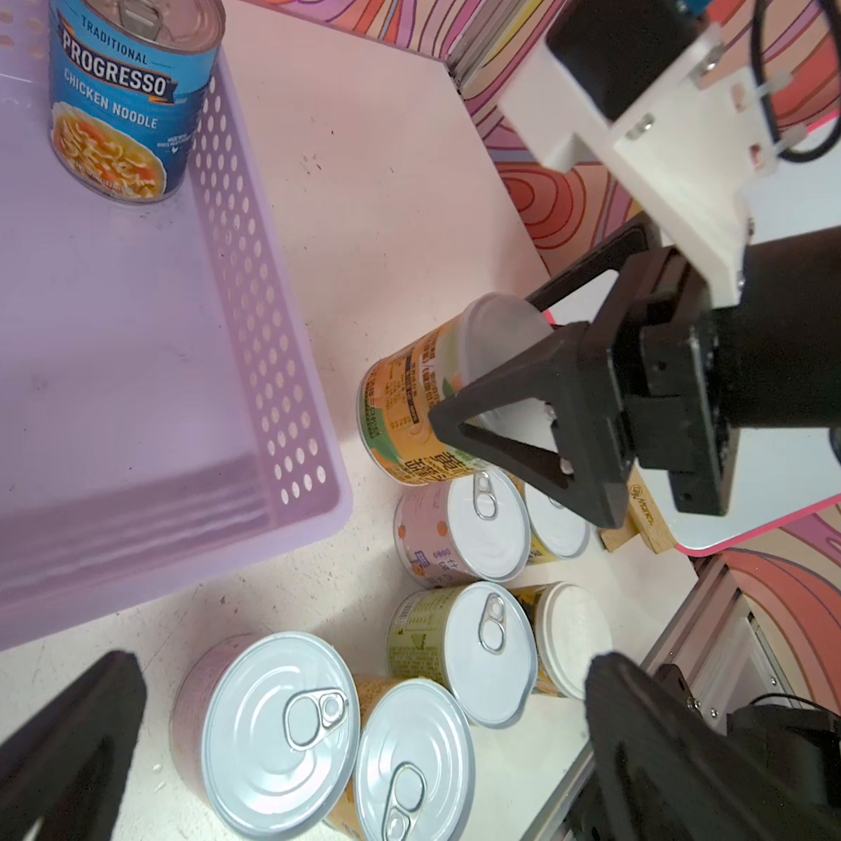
Measured along the approach axis, the fingertips are short of the pink-labelled can at (460, 523) by eighteen centimetres.
Compared with the jaws, the pink-labelled can at (460, 523) is off to the right.
